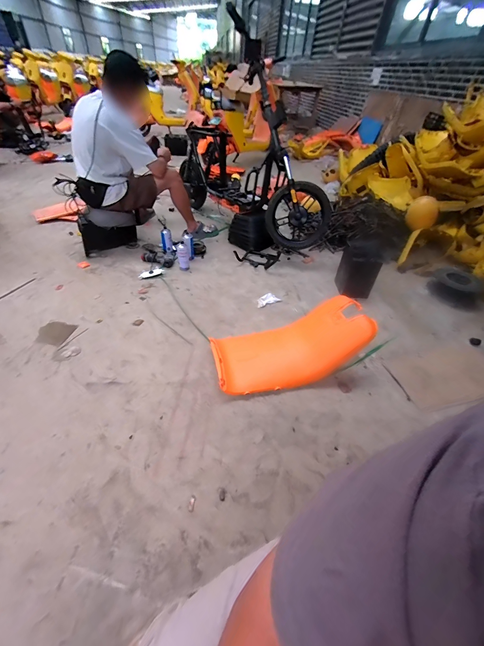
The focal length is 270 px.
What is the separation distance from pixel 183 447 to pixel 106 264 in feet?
4.306

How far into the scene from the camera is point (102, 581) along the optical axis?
0.662 metres

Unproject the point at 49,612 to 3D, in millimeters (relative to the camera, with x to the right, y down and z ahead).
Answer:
(-433, 651, 617)

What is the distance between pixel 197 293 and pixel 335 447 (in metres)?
1.031

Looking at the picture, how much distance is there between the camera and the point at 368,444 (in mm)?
978

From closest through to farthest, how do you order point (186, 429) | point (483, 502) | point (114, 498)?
1. point (483, 502)
2. point (114, 498)
3. point (186, 429)

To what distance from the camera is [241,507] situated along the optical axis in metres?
0.796

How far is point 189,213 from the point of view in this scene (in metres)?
2.027

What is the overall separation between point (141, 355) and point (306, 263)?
1376 mm

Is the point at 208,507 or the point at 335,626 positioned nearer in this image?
the point at 335,626

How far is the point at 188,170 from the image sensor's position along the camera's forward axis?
94.36 inches

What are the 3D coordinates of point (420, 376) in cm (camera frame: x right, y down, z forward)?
(84.0, 25.3, 129.2)

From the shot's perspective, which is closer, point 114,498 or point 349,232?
point 114,498

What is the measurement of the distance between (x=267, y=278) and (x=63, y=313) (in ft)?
3.811

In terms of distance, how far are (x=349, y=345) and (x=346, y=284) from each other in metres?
0.697

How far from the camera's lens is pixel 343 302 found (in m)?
1.207

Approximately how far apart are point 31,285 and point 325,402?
171.0cm

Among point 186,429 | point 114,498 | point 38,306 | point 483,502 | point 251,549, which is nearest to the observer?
point 483,502

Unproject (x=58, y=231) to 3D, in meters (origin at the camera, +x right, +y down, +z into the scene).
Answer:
(-1.386, -0.688, 2.068)

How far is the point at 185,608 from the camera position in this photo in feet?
0.991

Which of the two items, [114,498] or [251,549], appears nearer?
[251,549]

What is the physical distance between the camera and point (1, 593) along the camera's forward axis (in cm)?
63.0

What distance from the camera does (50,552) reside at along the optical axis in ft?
2.271
